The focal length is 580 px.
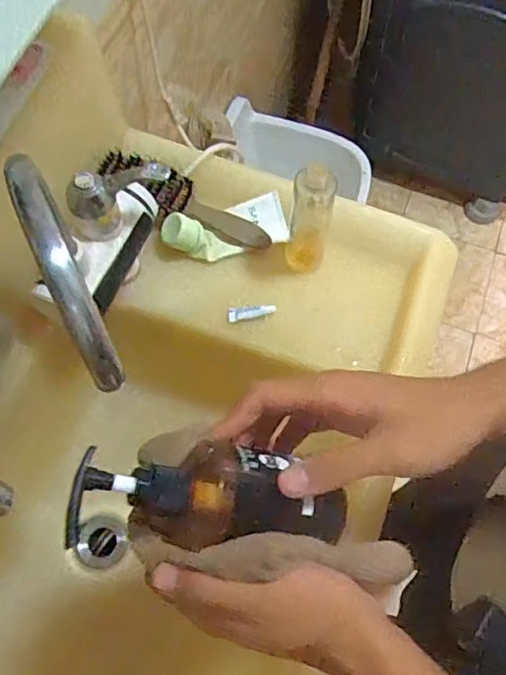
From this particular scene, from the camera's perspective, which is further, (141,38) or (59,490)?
(141,38)

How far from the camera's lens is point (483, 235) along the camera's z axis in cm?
169.3

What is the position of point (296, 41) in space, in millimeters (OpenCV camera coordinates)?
(121, -797, 1621)

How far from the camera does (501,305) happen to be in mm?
1566

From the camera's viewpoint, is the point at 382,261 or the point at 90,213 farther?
the point at 382,261

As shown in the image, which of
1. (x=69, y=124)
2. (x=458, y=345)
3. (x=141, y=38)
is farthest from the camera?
(x=458, y=345)

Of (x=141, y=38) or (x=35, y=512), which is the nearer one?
(x=35, y=512)

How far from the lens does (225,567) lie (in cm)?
28.5

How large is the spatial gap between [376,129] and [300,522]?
1568 mm

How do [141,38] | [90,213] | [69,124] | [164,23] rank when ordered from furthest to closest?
[164,23] > [141,38] > [69,124] > [90,213]

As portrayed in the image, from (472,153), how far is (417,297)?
1080mm

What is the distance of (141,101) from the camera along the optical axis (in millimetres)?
919

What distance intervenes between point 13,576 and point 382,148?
1486 mm

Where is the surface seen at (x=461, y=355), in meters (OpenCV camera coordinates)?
(0.549, 0.051, 1.484)

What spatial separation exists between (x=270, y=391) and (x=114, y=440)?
0.46 metres

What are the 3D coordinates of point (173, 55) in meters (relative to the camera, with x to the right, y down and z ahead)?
(-0.133, -0.481, 1.042)

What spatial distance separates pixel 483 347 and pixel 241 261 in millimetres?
1039

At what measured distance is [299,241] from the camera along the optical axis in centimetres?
65.8

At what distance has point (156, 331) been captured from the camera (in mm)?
670

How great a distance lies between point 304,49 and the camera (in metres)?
1.65

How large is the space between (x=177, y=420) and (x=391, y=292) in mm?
310

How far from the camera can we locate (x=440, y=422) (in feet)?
0.98

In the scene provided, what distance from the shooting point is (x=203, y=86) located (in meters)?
1.12
